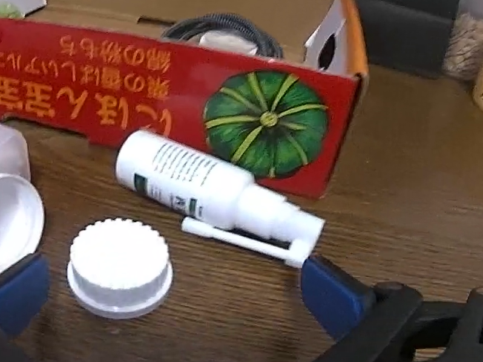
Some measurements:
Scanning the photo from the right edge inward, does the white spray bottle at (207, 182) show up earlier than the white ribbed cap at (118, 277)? yes
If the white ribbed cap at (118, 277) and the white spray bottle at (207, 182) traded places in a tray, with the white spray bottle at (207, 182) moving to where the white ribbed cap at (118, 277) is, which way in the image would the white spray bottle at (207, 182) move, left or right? left
